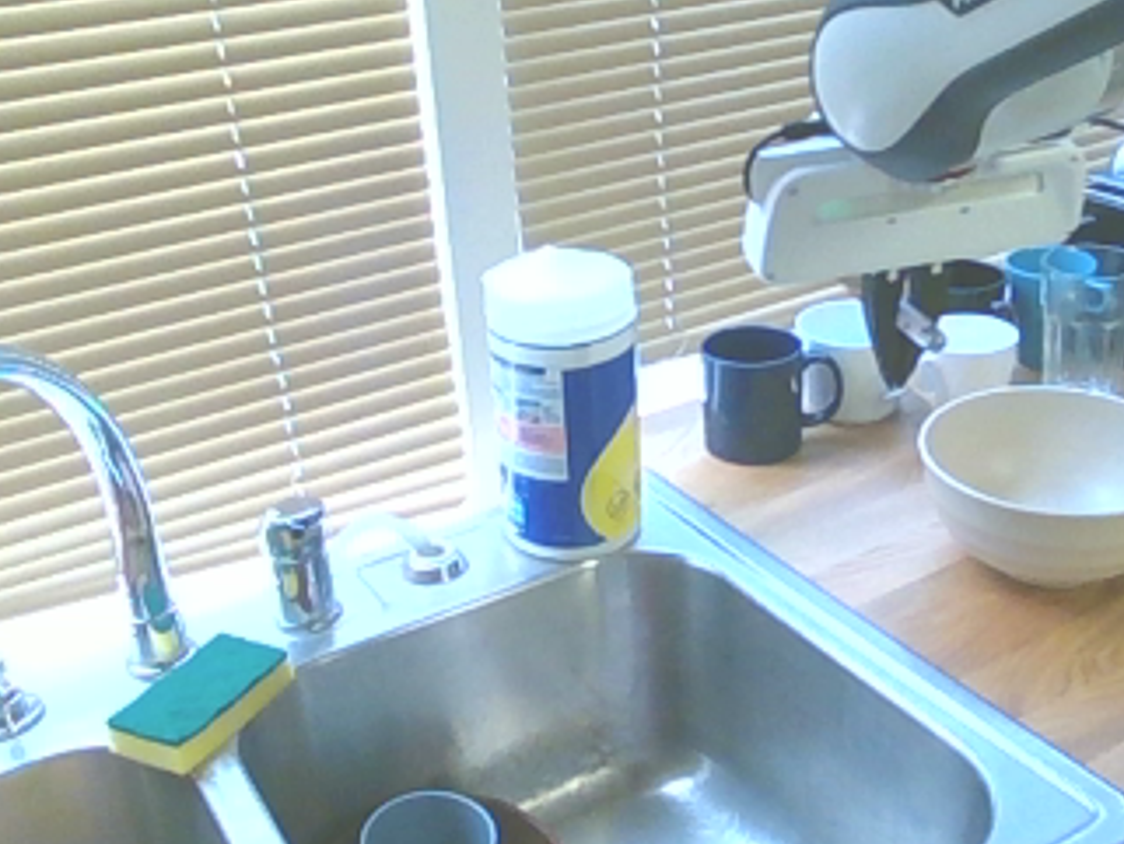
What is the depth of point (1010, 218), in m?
0.808
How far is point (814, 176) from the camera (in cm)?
76.1
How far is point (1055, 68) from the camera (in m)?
0.532
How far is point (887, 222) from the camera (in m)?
0.790
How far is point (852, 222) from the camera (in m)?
0.785
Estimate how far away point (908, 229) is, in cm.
79.6
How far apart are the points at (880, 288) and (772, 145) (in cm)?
12.4
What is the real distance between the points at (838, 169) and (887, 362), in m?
0.154
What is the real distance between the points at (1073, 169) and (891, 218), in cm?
10.7
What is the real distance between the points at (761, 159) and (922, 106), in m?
0.188
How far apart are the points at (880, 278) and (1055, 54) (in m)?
0.304
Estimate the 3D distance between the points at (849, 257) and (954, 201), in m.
0.067
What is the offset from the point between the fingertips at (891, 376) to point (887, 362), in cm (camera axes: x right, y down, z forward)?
-0.7, -0.9, -2.3
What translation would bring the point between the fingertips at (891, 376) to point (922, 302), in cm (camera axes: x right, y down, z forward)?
1.0, -4.5, -4.5
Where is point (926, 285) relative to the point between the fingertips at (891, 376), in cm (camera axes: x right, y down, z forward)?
1.0, -5.5, -5.3
